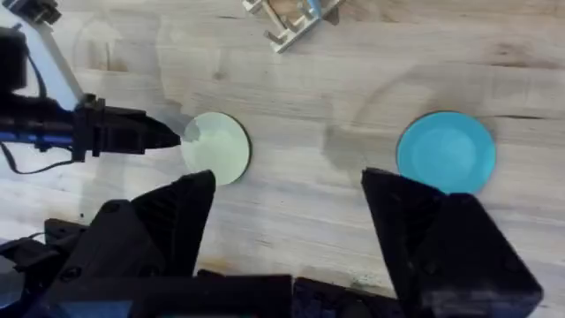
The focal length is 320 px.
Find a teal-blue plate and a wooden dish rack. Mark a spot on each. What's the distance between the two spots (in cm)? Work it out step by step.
Teal-blue plate: pixel (446, 152), depth ≈ 41.5 cm
Wooden dish rack: pixel (284, 20), depth ≈ 43.9 cm
Difference across the image ≈ 27.4 cm
Depth difference = 43.9 - 41.5 = 2.4 cm
Total distance = √(difference across the image² + depth difference²) = √(27.4² + 2.4²) = 27.5 cm
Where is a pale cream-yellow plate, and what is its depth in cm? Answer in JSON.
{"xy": [217, 147], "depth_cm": 50.6}
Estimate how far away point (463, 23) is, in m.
0.391
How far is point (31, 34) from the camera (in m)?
0.341
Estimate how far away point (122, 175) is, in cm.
56.5
